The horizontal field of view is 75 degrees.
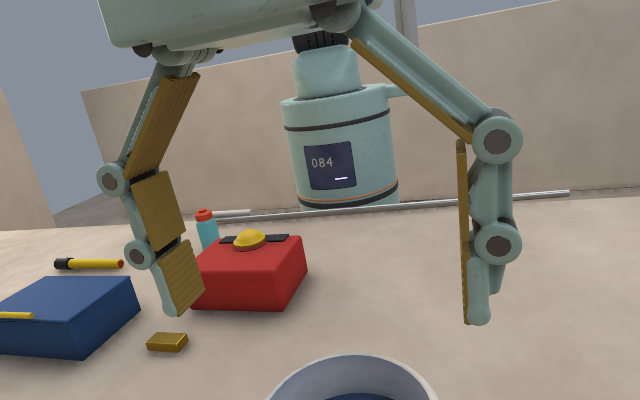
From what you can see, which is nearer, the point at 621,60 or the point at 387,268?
the point at 387,268

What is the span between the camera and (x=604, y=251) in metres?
0.606

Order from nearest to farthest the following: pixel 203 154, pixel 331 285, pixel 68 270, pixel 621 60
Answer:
pixel 331 285 < pixel 68 270 < pixel 621 60 < pixel 203 154

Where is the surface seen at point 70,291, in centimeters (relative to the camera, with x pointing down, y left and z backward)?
(13.9, 37.8, -62.9)

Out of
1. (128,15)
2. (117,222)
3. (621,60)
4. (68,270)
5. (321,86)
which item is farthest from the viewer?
(117,222)

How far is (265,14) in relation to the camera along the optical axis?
16.9cm

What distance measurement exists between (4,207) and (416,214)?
321.0 cm

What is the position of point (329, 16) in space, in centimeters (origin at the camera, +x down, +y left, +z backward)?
(-7.3, -0.4, -16.5)

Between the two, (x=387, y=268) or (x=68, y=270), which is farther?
(x=68, y=270)

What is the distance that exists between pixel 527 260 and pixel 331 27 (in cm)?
55.6

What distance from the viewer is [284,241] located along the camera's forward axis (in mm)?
660

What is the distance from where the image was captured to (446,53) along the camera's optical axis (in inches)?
106.00

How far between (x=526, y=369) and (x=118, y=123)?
382.4 cm

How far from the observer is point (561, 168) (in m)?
2.740

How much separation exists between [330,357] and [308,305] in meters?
0.262

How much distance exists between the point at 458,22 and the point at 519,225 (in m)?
2.271

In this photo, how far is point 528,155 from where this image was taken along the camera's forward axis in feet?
9.084

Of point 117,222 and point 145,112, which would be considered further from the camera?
point 117,222

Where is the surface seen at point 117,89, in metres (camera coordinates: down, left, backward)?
(-0.927, 1.699, -3.482)

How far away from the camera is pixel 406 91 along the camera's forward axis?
0.603 ft

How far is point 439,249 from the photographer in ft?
2.286

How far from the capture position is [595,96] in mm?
2545

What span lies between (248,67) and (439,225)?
264.4 centimetres
